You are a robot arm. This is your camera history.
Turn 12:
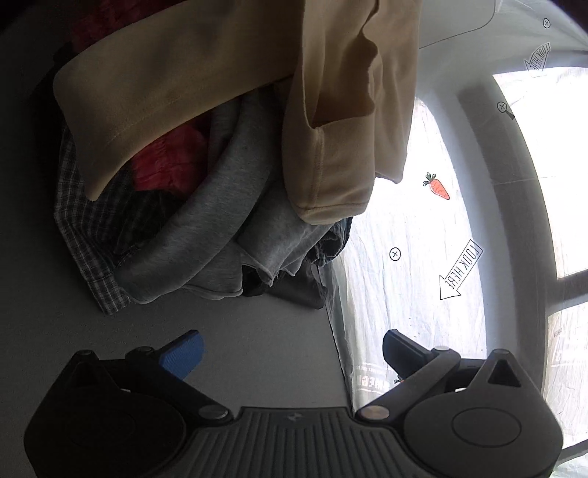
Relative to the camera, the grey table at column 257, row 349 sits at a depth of 41.3 centimeters.
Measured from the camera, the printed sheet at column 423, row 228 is 54.3 centimeters away.
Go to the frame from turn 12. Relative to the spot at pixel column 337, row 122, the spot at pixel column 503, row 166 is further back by 28.6 centimeters.
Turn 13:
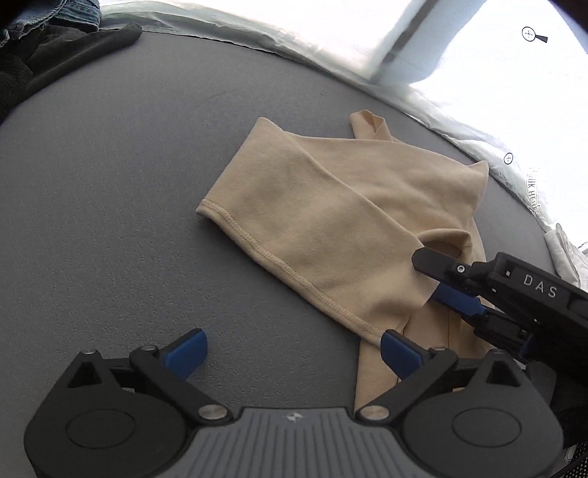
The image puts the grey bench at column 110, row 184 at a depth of 16.5 centimeters.
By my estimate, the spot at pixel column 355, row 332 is 18.1 centimeters from the camera.
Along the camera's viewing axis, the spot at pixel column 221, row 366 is 14.9 centimeters out.
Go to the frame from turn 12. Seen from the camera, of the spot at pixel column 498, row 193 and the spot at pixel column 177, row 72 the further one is the spot at pixel column 498, row 193.
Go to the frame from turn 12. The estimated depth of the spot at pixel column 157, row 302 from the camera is 28.5 centimeters.
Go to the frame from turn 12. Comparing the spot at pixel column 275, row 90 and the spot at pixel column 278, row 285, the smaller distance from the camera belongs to the spot at pixel column 275, row 90.
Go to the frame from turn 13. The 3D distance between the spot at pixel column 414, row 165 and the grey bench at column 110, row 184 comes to 26.8 centimeters.
